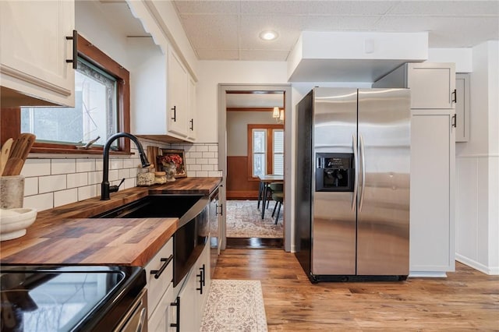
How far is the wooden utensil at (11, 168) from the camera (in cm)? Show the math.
Endpoints: (1, 175), (24, 159)
Real size ≈ 9.9 cm
Apparent size = √((24 - 1)² + (175 - 159)²) = 28 px
Focal length ≈ 240 px
Depth = focal length · real size / apparent size = 240 · 9.9 / 28 = 84.9 cm
